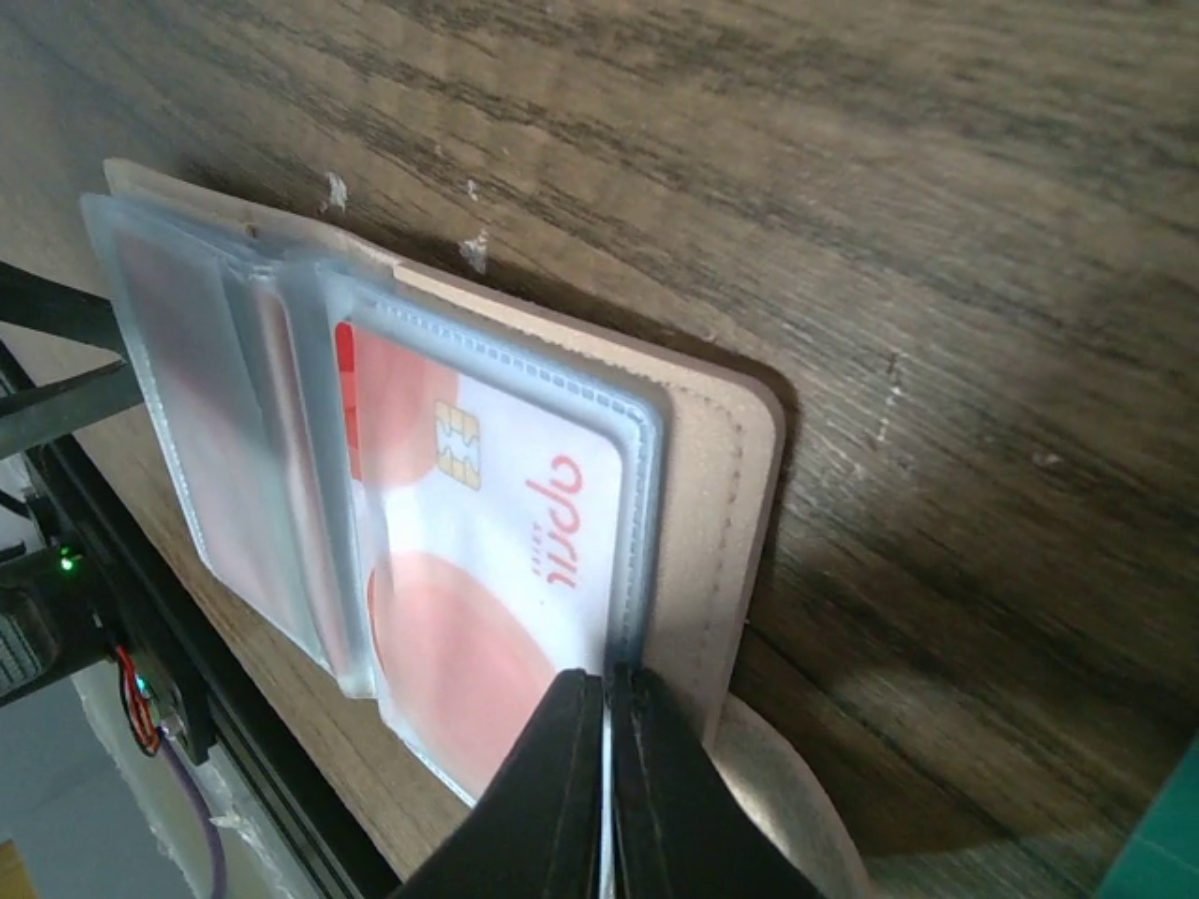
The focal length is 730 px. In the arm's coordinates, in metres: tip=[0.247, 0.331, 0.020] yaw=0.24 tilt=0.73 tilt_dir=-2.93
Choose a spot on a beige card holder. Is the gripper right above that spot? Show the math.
Beige card holder: pixel (722, 416)
Where the gripper would land: (650, 679)
Error right in the picture ~ 0.012 m
Error up in the picture ~ 0.043 m
Picture right, in the arm's axes = (cos(yaw), sin(yaw)) = (cos(0.24), sin(0.24)) = (0.971, 0.238)
Picture up, in the arm's axes = (-sin(yaw), cos(yaw)) = (-0.238, 0.971)
Move = error right * picture right + error up * picture up = 0.012 * (0.971, 0.238) + 0.043 * (-0.238, 0.971) = (0.001, 0.045) m
New position = tip + move = (0.247, 0.331) + (0.001, 0.045) = (0.248, 0.376) m
Length of the move = sqrt(0.001**2 + 0.045**2) = 0.045 m
Lined up (within 0.02 m)? 0.045 >= 0.02, so no
